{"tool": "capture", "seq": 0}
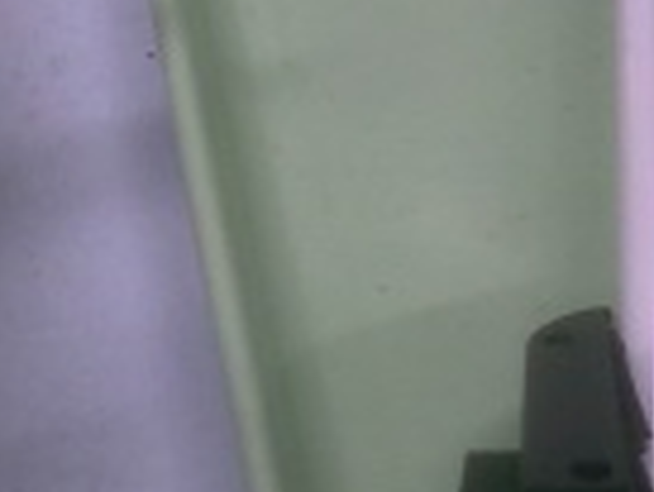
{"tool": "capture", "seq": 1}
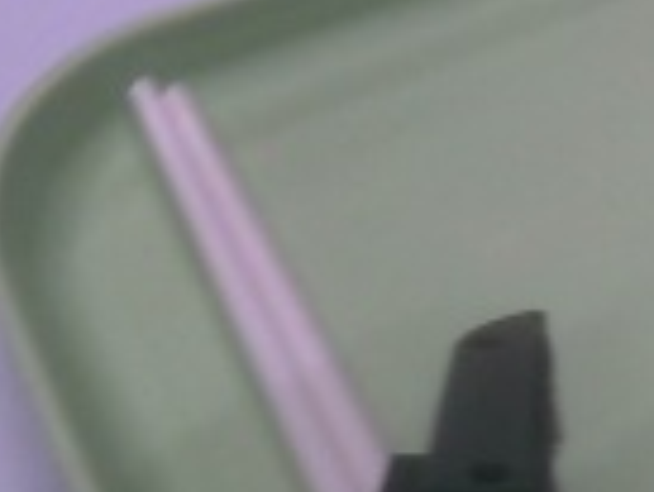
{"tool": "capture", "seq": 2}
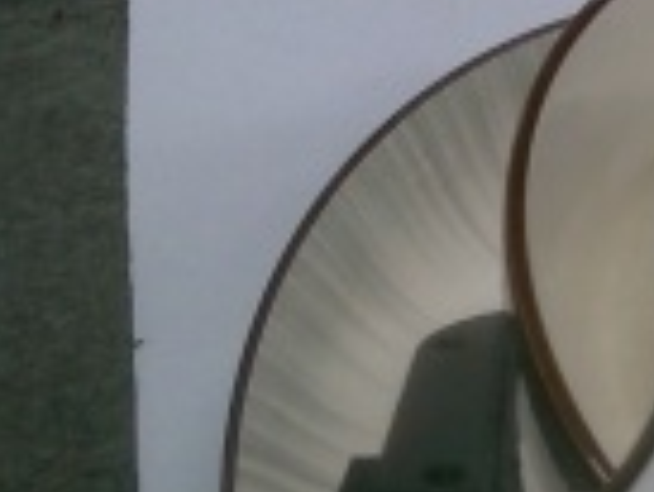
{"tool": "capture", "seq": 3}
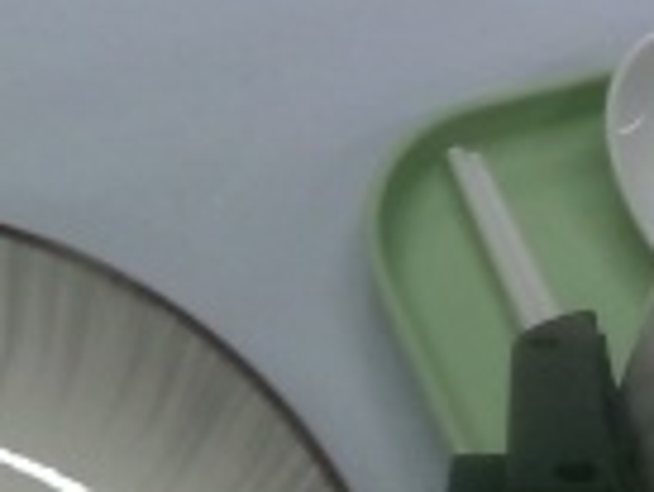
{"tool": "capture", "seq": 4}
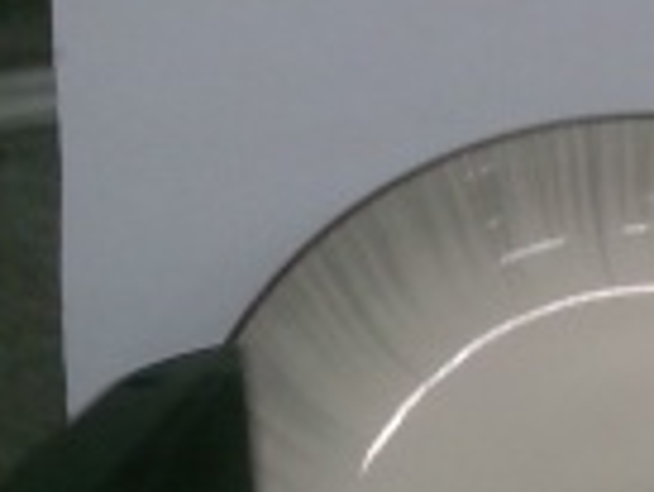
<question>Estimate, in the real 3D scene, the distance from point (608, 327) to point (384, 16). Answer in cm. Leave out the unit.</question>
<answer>11.9</answer>
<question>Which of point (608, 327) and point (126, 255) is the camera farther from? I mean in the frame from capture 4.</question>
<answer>point (126, 255)</answer>
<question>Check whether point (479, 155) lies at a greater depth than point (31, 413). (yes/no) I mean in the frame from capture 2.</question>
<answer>No</answer>
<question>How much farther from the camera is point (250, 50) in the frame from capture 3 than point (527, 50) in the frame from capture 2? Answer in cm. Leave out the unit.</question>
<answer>5.4</answer>
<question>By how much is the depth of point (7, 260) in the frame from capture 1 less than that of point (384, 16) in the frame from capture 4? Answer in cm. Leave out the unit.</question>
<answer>14.4</answer>
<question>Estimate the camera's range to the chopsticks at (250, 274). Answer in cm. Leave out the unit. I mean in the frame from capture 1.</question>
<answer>14.5</answer>
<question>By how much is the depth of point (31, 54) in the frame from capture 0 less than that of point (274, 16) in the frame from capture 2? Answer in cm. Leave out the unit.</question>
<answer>10.3</answer>
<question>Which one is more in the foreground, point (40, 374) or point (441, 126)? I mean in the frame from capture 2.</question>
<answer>point (441, 126)</answer>
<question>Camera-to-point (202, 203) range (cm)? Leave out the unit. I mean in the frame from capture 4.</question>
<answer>24.9</answer>
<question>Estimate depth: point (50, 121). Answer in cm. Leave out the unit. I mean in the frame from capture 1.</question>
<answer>15.4</answer>
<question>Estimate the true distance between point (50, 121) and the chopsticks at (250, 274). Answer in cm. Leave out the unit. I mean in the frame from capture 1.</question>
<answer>3.5</answer>
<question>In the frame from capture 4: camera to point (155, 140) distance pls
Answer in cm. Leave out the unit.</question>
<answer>26.3</answer>
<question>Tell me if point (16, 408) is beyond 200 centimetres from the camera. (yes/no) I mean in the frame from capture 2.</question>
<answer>No</answer>
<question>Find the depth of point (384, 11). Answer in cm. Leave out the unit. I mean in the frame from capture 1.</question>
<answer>17.2</answer>
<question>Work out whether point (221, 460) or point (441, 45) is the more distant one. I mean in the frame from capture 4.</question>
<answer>point (441, 45)</answer>
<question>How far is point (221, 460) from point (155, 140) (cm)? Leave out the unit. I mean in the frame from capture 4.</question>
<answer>17.9</answer>
